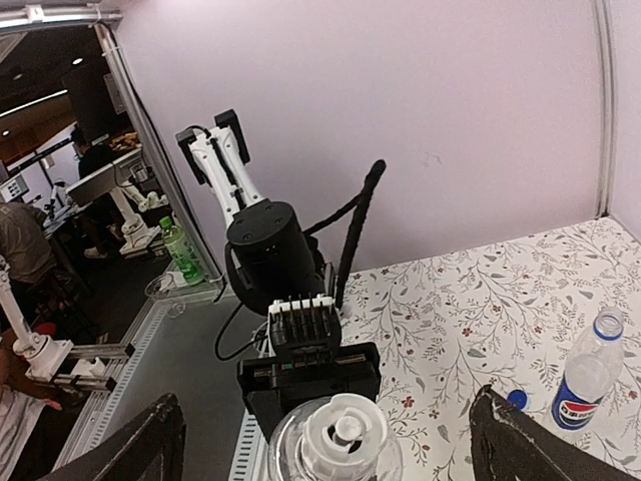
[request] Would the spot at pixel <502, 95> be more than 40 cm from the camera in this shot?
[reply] Yep
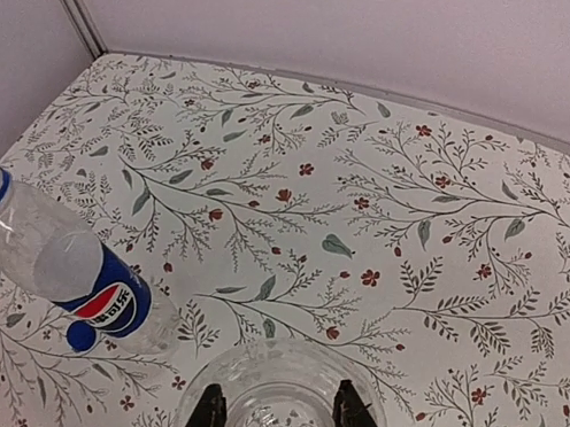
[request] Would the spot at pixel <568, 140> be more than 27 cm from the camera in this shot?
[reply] Yep
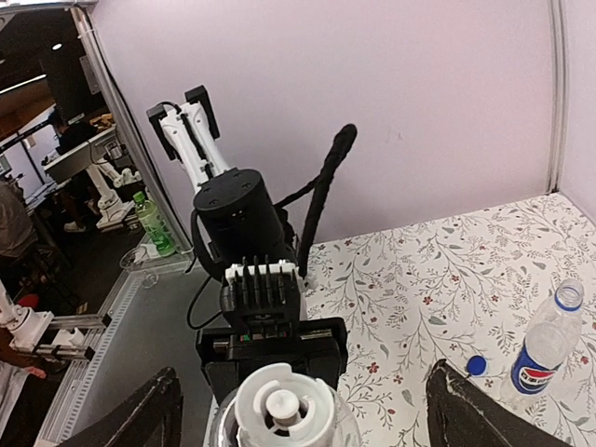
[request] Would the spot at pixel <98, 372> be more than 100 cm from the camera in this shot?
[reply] Nope
